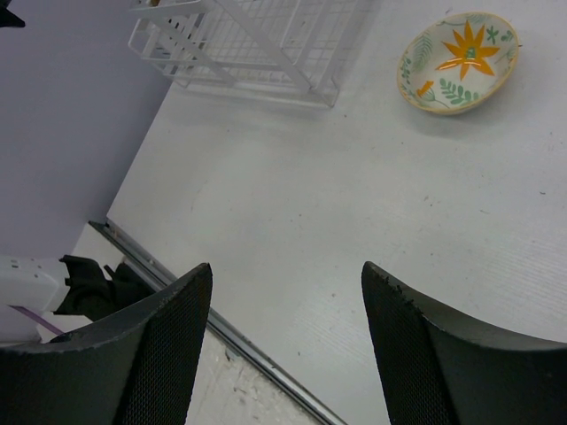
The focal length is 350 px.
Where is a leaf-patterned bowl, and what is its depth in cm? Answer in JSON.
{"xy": [459, 61], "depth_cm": 40.9}
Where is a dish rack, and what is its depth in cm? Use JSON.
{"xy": [207, 37], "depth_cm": 75.2}
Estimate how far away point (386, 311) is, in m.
0.11
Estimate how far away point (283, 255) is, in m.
0.49
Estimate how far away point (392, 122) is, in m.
0.45
